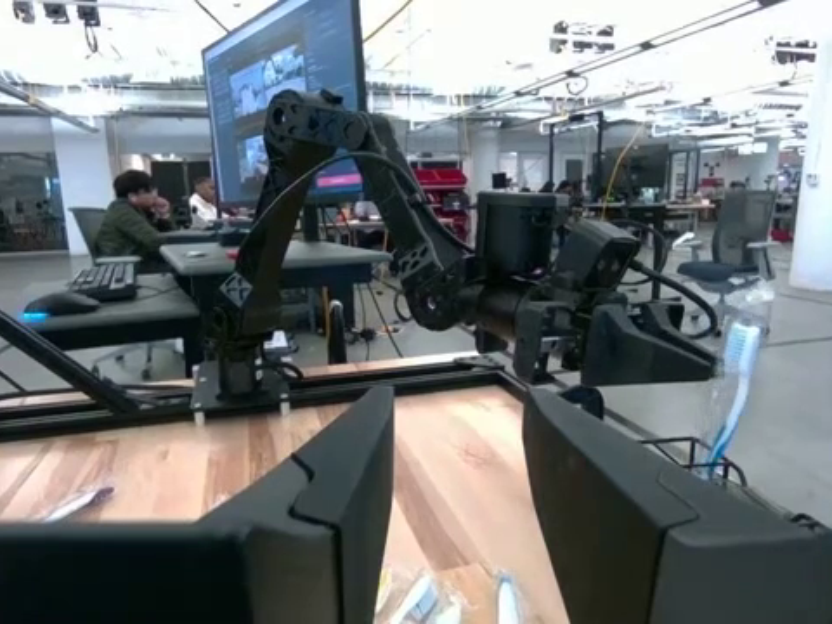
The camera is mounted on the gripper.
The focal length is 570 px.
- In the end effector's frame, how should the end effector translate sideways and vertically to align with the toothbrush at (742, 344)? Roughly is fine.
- Move 0.20 metres right and 0.08 metres down.
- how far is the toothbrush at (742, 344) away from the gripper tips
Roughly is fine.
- Something like 0.31 metres.
